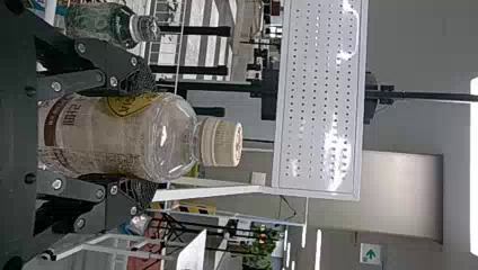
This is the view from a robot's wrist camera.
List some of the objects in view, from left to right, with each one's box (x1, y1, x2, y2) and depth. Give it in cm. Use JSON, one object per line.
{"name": "black metal stand", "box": [157, 70, 478, 124], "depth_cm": 148.6}
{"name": "white perforated metal panel", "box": [273, 0, 366, 199], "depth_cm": 54.4}
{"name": "green exit sign", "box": [360, 243, 381, 266], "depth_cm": 281.6}

